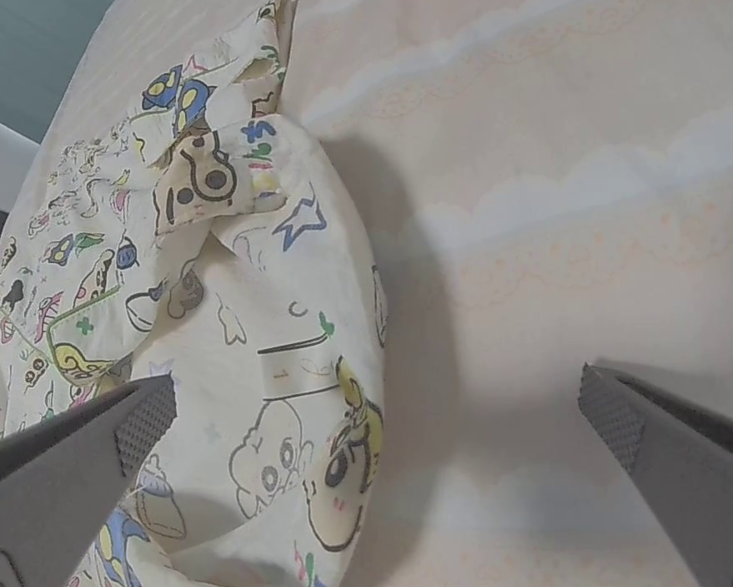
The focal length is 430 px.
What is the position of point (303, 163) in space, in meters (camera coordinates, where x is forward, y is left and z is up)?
(0.137, 0.021, 0.042)

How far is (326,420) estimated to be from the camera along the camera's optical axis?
0.14m

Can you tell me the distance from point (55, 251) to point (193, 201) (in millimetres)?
359

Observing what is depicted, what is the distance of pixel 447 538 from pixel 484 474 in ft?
0.07

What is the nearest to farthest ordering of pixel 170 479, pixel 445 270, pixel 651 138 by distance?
pixel 651 138
pixel 445 270
pixel 170 479

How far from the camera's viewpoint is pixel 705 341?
0.08 metres

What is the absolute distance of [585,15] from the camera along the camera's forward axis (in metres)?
0.11

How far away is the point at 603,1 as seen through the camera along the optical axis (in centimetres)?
11.0

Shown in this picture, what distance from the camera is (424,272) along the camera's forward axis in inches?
5.26

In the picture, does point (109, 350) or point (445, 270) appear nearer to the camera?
point (445, 270)

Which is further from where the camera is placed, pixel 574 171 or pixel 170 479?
pixel 170 479

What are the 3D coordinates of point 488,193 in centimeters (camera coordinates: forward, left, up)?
(12.5, -3.7, 2.9)

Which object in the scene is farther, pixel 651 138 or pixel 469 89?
pixel 469 89

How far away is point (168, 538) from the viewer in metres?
0.17

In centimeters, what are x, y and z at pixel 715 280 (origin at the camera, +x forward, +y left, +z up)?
(8.4, -8.0, -0.2)

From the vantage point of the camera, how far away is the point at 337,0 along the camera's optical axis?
20.6 cm

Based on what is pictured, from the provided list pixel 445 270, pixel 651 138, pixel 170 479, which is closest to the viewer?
pixel 651 138

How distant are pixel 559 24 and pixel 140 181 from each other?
30.6cm

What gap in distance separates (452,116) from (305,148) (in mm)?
53

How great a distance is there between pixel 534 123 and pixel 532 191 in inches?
0.90

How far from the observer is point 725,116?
8.4cm

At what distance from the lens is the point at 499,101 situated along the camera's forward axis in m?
0.13

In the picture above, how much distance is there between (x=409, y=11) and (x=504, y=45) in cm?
6.2
